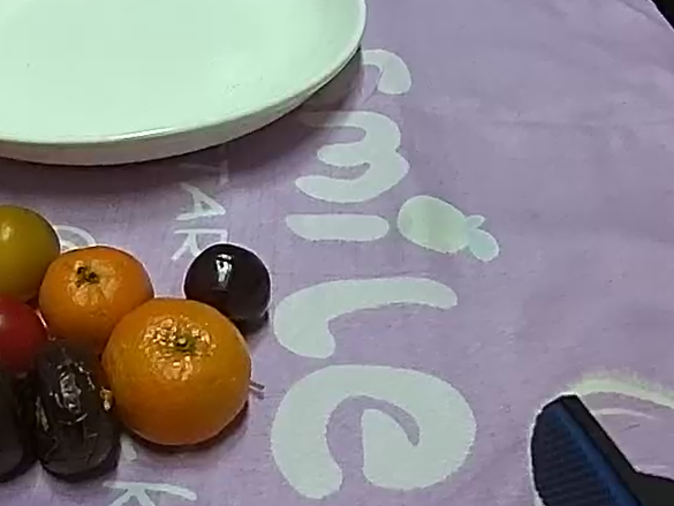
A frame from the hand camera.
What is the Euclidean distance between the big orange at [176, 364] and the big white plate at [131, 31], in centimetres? 23.5 cm
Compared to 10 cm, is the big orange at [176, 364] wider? No
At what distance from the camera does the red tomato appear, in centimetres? 22.3 cm
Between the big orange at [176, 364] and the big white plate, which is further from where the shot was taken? The big white plate
